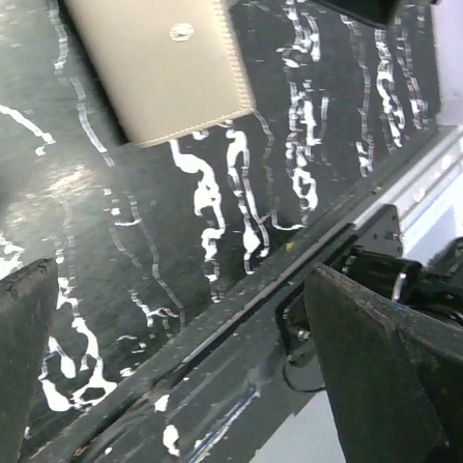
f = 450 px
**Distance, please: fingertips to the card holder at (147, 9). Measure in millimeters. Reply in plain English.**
Distance from the claw tips to the card holder is estimated at 149 mm.

